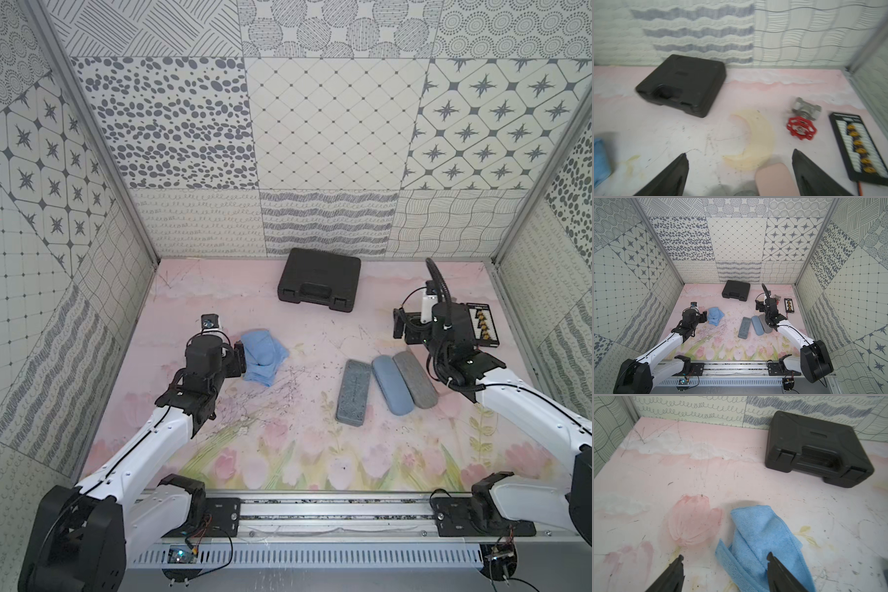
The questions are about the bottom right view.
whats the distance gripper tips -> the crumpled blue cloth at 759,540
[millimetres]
Looks like 106 mm.
